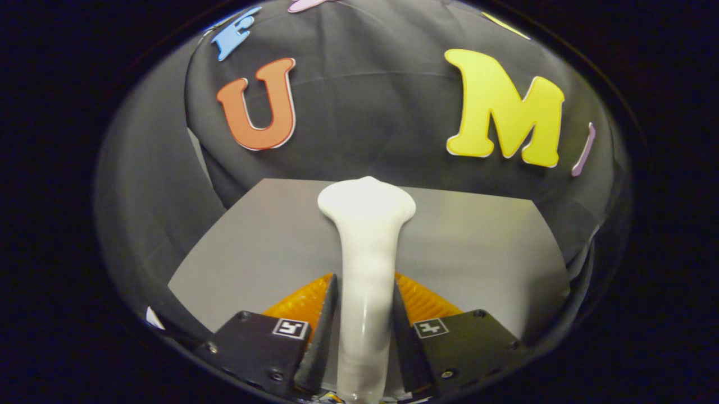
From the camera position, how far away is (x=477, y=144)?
0.328 m

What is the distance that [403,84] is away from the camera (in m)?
0.273

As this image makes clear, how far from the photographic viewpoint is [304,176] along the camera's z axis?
18.26 inches

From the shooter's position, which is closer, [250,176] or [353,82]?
[353,82]

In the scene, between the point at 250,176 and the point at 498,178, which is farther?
the point at 250,176

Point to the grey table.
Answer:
[253, 247]

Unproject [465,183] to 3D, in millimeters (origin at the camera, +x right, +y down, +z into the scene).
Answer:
(256, -61, 408)

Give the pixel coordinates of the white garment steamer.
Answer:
[366,247]

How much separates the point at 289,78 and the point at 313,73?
0.061 m

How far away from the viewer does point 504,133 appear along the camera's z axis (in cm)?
28.5

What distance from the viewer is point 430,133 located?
0.338 metres

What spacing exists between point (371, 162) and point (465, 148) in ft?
0.732

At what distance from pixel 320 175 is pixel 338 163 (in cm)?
6.7

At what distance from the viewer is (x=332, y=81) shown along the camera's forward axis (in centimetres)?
28.3

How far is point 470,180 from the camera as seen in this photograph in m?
0.399

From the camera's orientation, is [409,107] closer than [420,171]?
Yes

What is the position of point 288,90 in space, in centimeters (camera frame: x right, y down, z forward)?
(-17.2, -29.6, 30.0)

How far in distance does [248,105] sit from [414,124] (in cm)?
42.2

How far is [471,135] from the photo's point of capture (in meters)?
0.316
